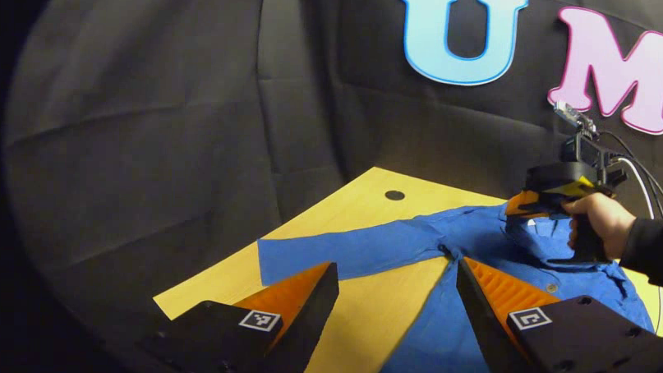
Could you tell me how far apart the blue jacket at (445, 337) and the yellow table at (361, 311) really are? 118 millimeters.
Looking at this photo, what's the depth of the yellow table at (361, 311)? 324 millimeters.
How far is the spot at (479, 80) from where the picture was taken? 464 millimeters.
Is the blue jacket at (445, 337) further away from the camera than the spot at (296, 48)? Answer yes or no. No.
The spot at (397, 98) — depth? 620 millimeters.
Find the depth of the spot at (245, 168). 823 millimeters.
